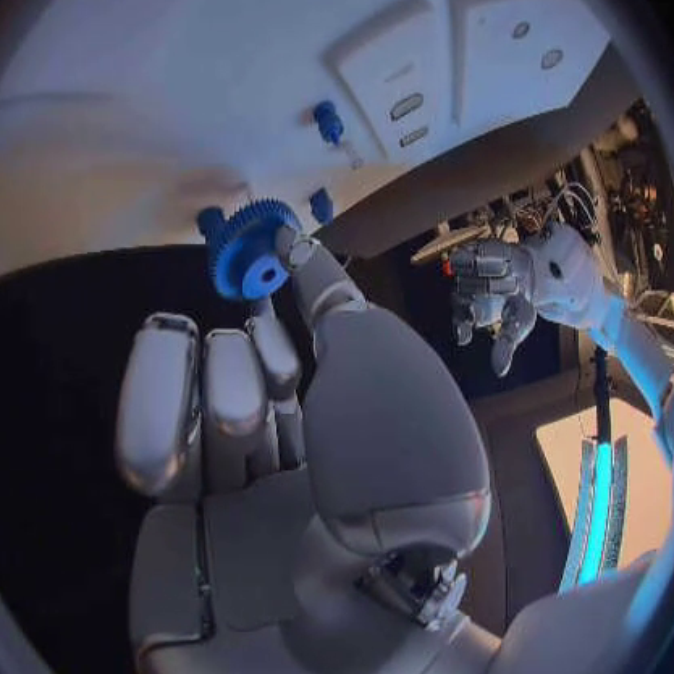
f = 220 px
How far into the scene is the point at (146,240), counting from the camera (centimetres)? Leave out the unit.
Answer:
11.9
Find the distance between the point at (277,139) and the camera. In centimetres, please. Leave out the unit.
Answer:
10.9
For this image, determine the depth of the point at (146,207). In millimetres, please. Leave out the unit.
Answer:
95
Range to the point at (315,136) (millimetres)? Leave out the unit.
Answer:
120
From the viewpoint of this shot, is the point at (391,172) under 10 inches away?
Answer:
yes
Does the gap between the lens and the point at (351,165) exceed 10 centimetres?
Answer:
yes
